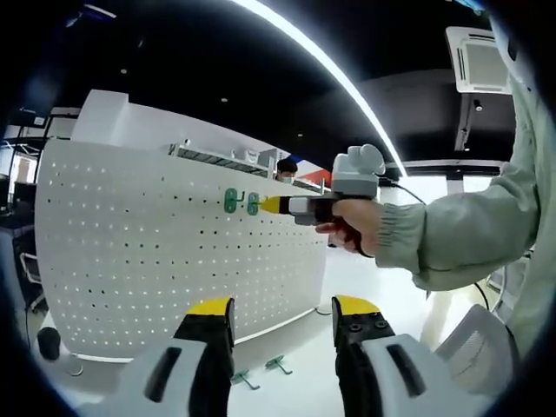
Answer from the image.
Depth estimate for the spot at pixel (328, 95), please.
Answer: Around 2.23 metres.
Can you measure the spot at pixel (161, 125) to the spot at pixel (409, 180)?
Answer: Around 6.30 metres.
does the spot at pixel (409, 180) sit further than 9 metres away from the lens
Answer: No.
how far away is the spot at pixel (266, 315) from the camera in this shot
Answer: Around 0.39 metres.
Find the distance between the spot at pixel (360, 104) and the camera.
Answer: Around 1.87 metres.
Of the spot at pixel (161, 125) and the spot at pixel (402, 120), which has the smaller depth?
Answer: The spot at pixel (161, 125).
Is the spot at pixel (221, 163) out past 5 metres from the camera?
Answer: No.
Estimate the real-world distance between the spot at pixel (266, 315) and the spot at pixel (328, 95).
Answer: Around 2.77 metres.
